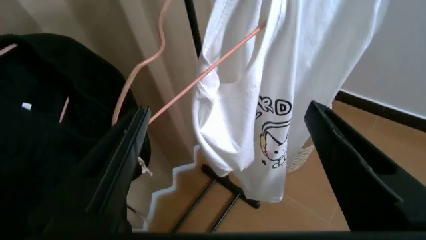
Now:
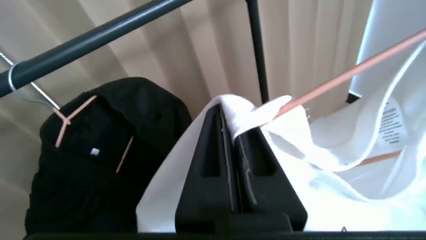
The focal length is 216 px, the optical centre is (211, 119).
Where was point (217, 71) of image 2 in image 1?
[150, 39]
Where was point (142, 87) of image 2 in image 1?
[72, 47]
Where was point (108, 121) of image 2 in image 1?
[36, 78]
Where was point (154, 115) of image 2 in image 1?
[89, 75]
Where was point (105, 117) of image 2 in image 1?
[31, 73]
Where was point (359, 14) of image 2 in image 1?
out of view
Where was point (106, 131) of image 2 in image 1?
[35, 88]
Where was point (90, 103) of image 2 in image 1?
[8, 53]
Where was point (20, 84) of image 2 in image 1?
out of view
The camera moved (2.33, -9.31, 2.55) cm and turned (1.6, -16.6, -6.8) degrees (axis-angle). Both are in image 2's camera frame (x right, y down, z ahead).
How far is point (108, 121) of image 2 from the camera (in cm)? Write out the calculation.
In image 1: (36, 78)
Lens distortion: small
With the camera's turn undone = (36, 78) rotated by (-1.6, 16.6, 6.8) degrees = (127, 76)
Shift in y = 76 − 121 = -45 px
Pixels from centre = 76 − 119 = -43 px
Depth = (focal length × move down − pixels from centre × move ahead) / shift = (216 × (-9.31) − (-43) × 2.55) / (-45) = (-2010.96 − (-109.65)) / (-45) = -1901.31 / (-45) = 42.3 cm
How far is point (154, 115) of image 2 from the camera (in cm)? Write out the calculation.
In image 1: (89, 75)
Lens distortion: small
With the camera's turn undone = (89, 75) rotated by (-1.6, 16.6, 6.8) degrees = (167, 76)
Shift in y = 76 − 115 = -39 px
Pixels from centre = 76 − 119 = -43 px
Depth = (focal length × move down − pixels from centre × move ahead) / shift = (216 × (-9.31) − (-43) × 2.55) / (-39) = (-2010.96 − (-109.65)) / (-39) = -1901.31 / (-39) = 48.8 cm
